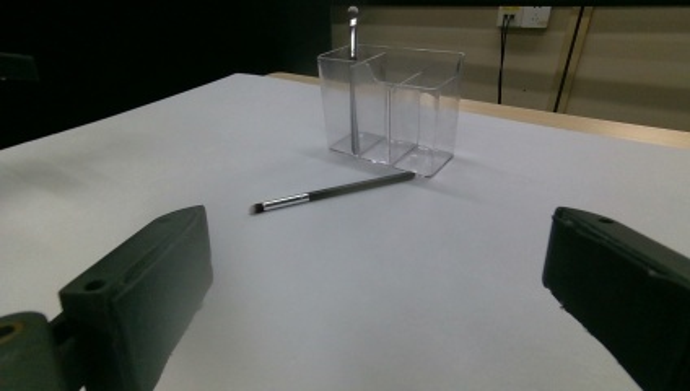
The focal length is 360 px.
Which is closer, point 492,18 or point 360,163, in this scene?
point 360,163

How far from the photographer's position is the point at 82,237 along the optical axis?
11.77 inches

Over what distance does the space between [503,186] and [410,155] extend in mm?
86

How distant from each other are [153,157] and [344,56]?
0.251 metres

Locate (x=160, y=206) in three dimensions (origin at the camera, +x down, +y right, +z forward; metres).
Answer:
(0.011, -0.172, 0.329)

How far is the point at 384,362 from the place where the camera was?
0.187m

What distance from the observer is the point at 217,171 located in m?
0.375

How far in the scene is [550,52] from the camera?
128.3cm

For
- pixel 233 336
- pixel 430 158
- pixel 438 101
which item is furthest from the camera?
pixel 430 158

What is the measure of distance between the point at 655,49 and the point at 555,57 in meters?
0.274

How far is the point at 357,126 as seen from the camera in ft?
1.150

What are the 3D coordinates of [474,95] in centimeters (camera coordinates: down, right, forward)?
(-42.6, 55.7, 151.2)

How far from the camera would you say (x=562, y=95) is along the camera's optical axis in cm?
132.9

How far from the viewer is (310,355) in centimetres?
19.4

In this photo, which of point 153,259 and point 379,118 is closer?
point 153,259

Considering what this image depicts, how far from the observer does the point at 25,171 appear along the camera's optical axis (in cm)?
40.9

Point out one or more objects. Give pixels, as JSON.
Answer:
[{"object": "clear plastic organiser", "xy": [407, 98]}]

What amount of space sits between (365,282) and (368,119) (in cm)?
16.6
